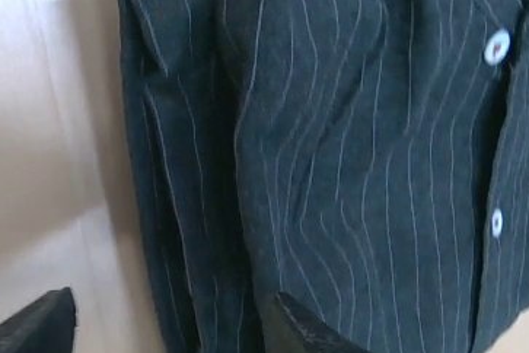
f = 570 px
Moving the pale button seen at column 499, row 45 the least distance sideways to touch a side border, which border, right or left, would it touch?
right

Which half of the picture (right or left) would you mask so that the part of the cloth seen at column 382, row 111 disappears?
right

